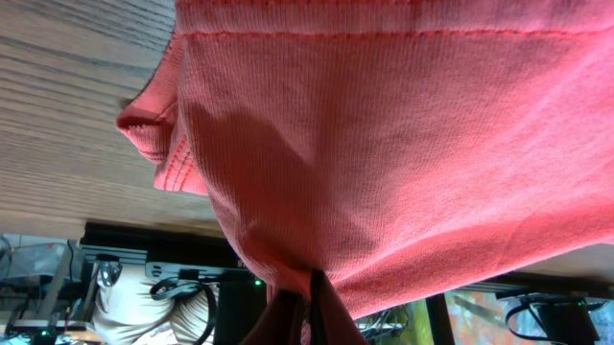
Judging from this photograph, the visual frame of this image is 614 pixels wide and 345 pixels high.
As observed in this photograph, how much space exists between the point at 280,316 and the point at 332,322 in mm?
11

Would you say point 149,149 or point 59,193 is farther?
point 59,193

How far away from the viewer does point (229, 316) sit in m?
0.270

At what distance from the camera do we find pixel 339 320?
0.205ft

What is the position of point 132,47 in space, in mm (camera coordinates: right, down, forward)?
(-65, -47, 114)

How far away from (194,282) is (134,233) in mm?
70

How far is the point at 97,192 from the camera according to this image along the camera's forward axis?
0.699ft

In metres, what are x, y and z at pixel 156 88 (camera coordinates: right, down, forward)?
(-0.063, -0.035, 0.129)

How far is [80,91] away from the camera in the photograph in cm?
13.2

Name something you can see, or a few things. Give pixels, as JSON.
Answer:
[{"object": "cloth", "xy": [384, 144]}]

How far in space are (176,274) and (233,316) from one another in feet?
0.226

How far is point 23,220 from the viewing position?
0.839ft

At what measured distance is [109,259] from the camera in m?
0.276

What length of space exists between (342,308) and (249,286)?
9.40 inches

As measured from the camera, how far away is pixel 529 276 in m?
0.453

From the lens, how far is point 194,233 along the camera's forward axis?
28.6 centimetres

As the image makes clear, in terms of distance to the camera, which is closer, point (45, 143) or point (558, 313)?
point (45, 143)

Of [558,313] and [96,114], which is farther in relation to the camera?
[558,313]
